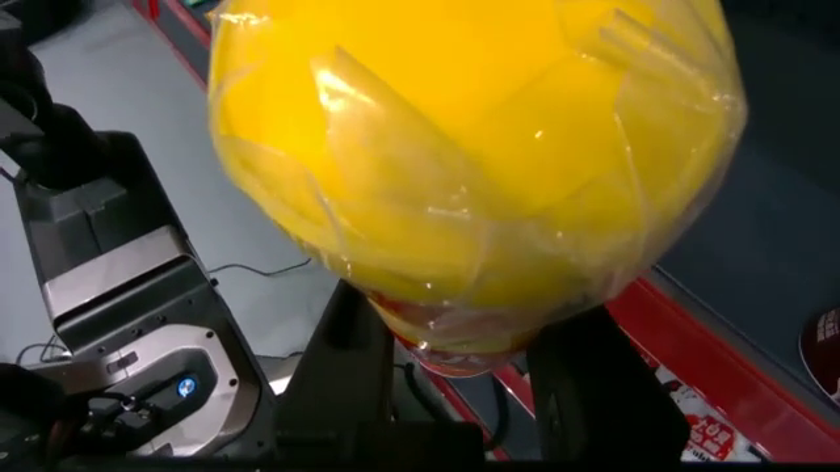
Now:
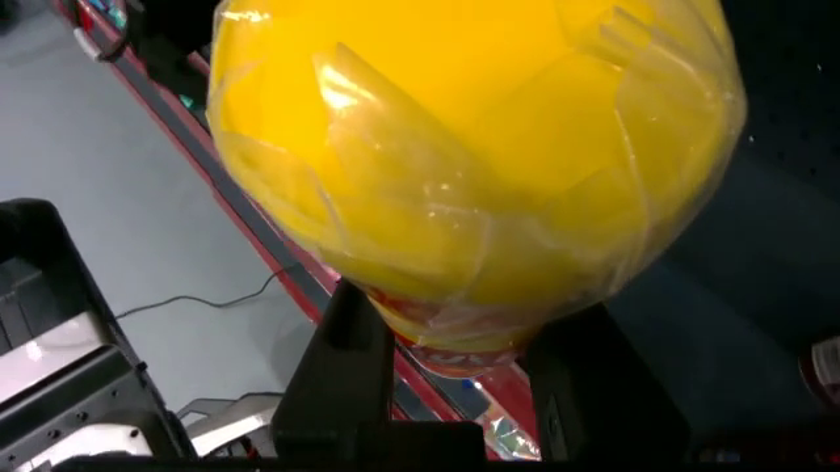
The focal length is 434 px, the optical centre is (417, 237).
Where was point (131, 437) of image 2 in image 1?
[207, 337]
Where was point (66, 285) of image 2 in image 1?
[148, 200]
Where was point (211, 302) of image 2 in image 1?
[260, 270]
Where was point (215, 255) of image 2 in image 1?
[266, 226]
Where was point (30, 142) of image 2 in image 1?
[101, 120]
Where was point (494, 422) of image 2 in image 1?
hidden
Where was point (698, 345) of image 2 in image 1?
[799, 234]
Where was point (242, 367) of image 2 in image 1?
[288, 333]
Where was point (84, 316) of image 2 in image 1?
[165, 229]
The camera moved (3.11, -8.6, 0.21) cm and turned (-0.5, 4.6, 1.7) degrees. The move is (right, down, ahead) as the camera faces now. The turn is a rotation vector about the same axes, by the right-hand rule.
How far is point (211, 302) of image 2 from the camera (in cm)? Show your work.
In image 1: (260, 270)
Lens distortion: small
Corrected for the turn = (260, 270) rotated by (0.5, -4.6, -1.7) degrees = (221, 273)
Parallax in y = 273 − 302 = -29 px
Pixels from centre = 273 − 237 = 36 px
Depth = (focal length × move down − pixels from centre × move ahead) ÷ parallax = (434 × (-8.6) − 36 × 0.21) ÷ (-29) = (-3732.4 − 7.56) ÷ (-29) = -3739.96 ÷ (-29) = 129.0 cm
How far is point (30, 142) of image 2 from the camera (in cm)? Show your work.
In image 1: (101, 120)
Lens distortion: small
Corrected for the turn = (101, 120) rotated by (0.5, -4.6, -1.7) degrees = (40, 119)
Parallax in y = 119 − 142 = -23 px
Pixels from centre = 119 − 237 = -118 px
Depth = (focal length × move down − pixels from centre × move ahead) ÷ parallax = (434 × (-8.6) − (-118) × 0.21) ÷ (-23) = (-3732.4 − (-24.78)) ÷ (-23) = -3707.62 ÷ (-23) = 161.2 cm
